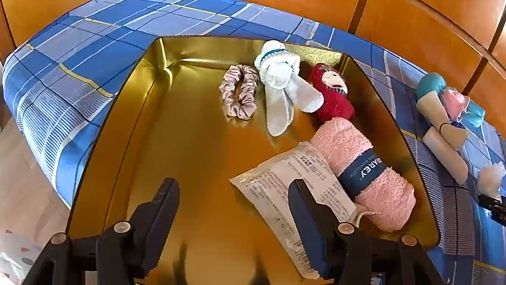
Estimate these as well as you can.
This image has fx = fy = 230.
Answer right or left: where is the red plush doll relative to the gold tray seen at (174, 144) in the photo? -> right
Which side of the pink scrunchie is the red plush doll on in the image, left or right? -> right
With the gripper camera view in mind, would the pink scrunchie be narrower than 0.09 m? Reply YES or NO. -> YES
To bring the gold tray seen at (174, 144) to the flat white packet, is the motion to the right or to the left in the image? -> right
